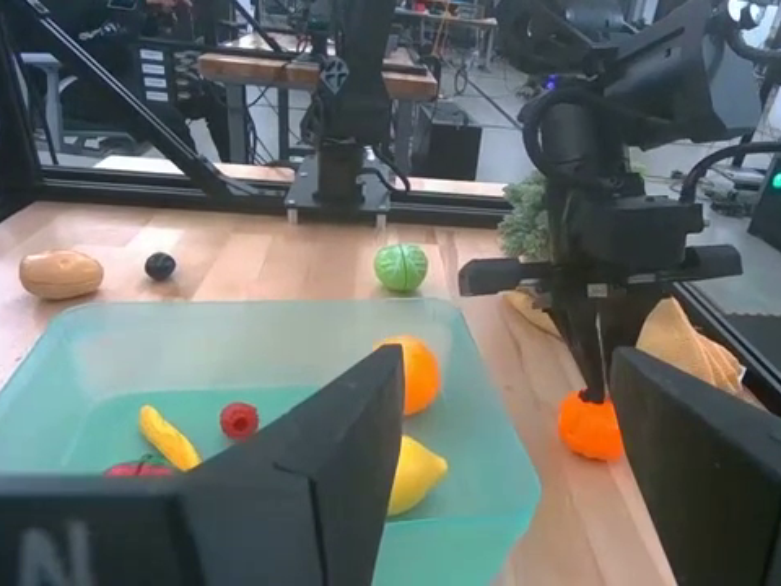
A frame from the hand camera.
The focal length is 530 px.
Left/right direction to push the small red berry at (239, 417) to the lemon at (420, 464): right.
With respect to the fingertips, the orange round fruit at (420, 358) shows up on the left side of the frame.
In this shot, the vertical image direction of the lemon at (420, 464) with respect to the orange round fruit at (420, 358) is down.
